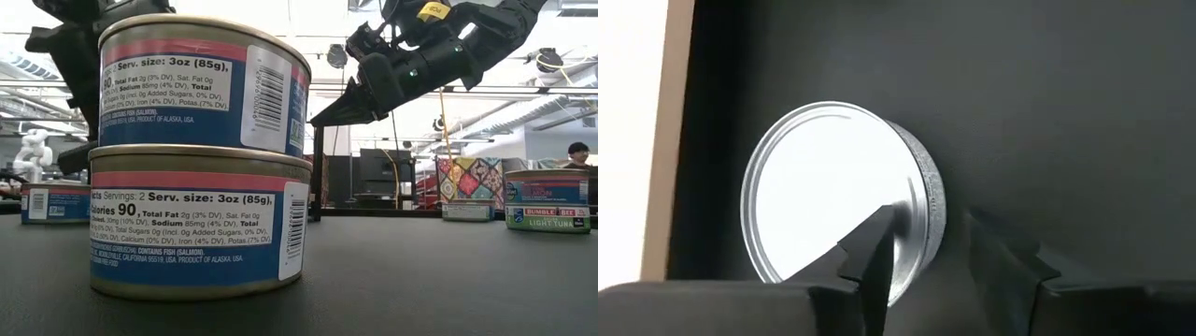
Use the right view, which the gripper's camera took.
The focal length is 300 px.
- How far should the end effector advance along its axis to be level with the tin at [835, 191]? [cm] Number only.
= 1.3
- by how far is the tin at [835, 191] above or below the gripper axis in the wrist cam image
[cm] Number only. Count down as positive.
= -0.7
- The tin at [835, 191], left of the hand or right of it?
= left
